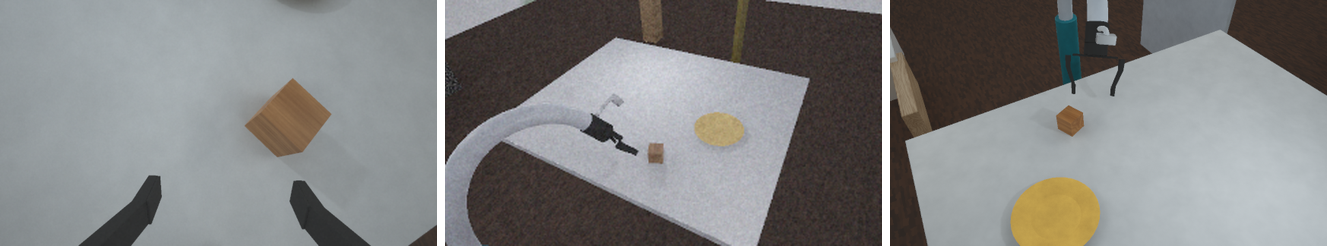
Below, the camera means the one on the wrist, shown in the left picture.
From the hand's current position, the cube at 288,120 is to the right.
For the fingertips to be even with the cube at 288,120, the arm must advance 5 cm.
